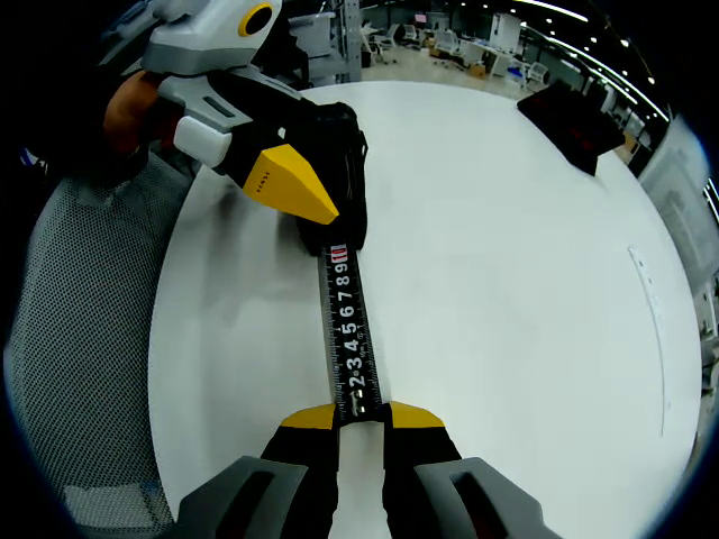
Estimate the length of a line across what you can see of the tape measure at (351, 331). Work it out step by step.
Physical span ≈ 2.2 cm
Edge pixels: (326, 336), (368, 329)
Apparent span = √((368 - 326)² + (336 - 329)²) = 43 px
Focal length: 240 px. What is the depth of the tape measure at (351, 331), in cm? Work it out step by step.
Depth = focal length × physical span / apparent span = 240 × 2.2 / 43 = 12.3 cm
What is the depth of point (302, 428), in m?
0.08
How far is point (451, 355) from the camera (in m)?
0.14
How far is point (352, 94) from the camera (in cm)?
32.3
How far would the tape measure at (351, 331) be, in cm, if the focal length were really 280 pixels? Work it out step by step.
Depth = focal length × physical span / apparent span = 280 × 2.2 / 43 = 14.3 cm
